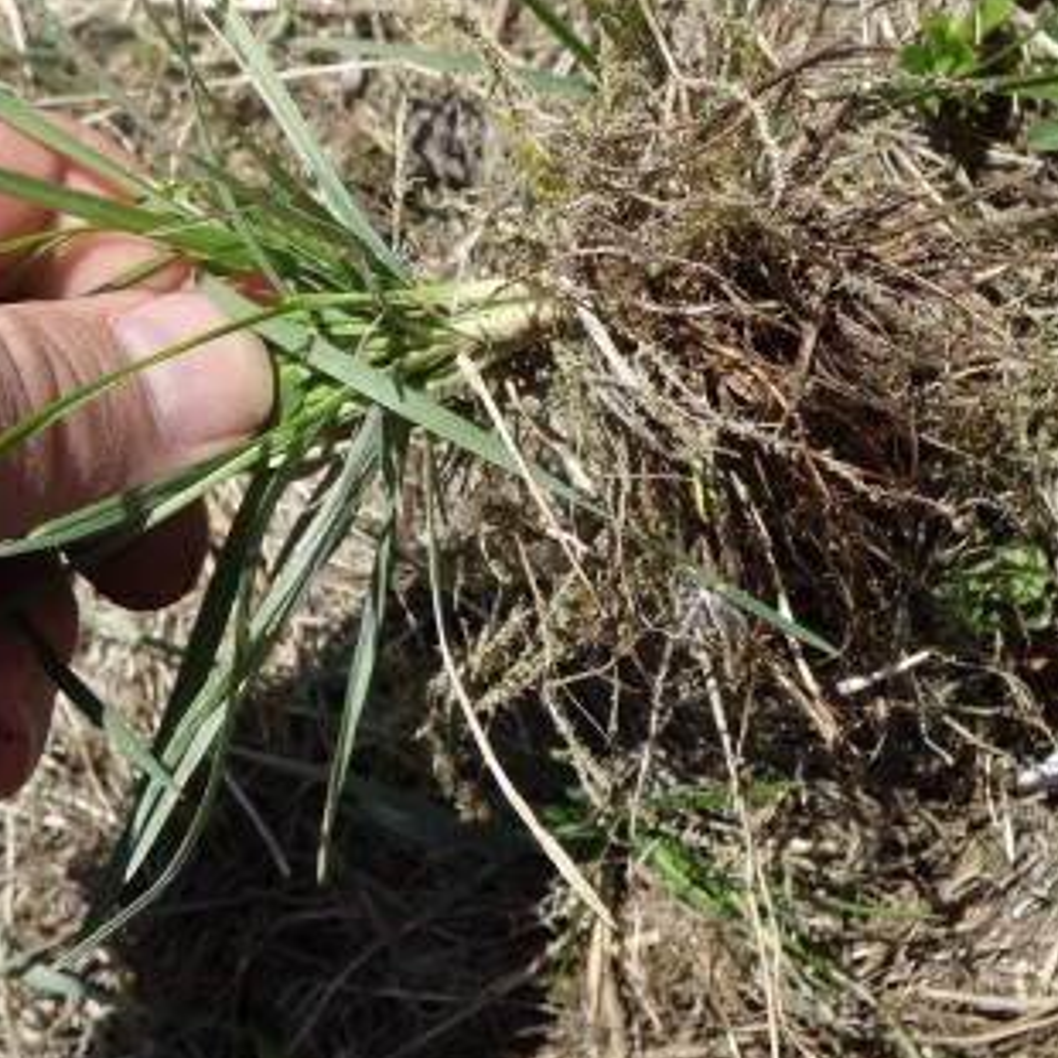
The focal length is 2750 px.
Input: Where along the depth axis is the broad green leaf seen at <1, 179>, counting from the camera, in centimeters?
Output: 28cm.
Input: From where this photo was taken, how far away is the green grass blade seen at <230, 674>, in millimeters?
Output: 283mm.
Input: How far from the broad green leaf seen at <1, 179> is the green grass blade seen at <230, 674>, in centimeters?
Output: 6cm.
